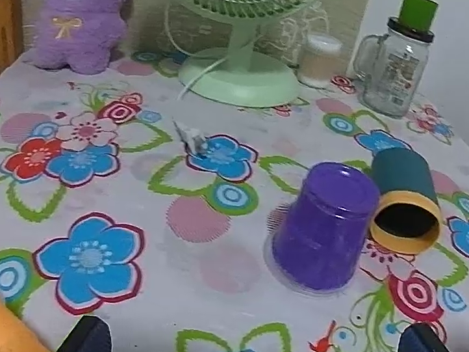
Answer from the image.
If we keep only the pixel columns to the left of the purple cup at [320, 237]'s center, is the purple plush toy at [82, 26]'s center kept?

yes

Would it be wrong to deny that the purple plush toy at [82, 26] is to the right of the purple cup at [320, 237], from the camera's perspective?

no

Which wording, farther from or closer to, turns 'the purple plush toy at [82, 26] is ___ the lens than the purple cup at [320, 237]' into a correct statement?

farther from

